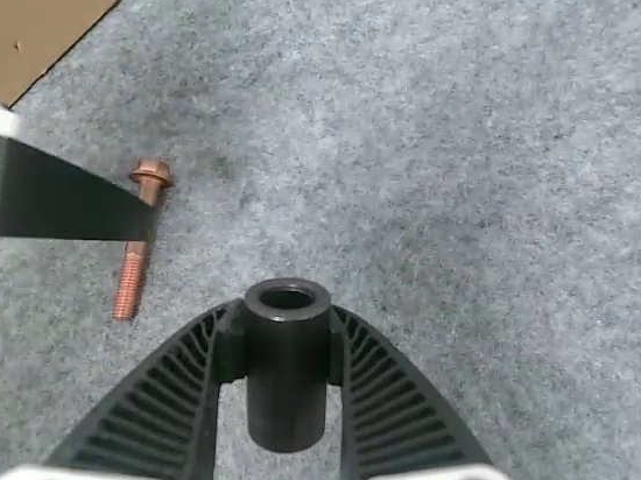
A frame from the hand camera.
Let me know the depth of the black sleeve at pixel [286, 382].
Depth: 11.4 centimeters.

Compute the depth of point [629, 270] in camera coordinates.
Somewhere near 22.0 centimeters.

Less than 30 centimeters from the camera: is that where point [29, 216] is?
yes

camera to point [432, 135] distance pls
25.1 centimeters.

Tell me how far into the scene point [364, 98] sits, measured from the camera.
Approximately 26.3 centimeters.

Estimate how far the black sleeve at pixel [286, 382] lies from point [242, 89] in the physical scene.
Roughly 19.6 centimeters in a straight line.

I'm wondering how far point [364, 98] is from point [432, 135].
Somewhere around 4.0 centimeters.

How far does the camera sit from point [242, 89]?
It's 27.4 centimeters away.

